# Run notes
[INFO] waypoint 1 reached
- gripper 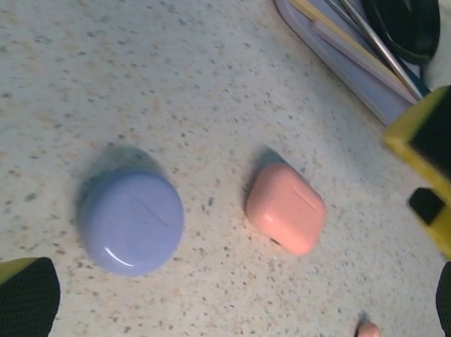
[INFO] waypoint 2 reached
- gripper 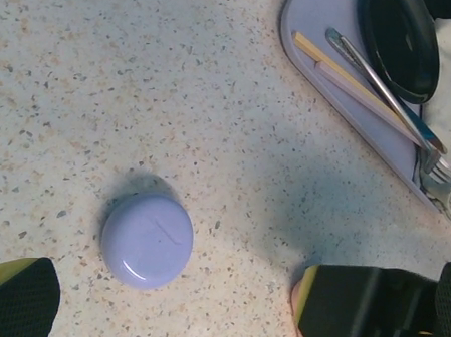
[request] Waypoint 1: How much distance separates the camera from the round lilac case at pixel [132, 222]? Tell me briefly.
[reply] The camera is 0.173m from the round lilac case at pixel [132, 222].
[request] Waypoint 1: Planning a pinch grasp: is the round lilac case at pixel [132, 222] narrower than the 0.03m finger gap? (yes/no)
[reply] no
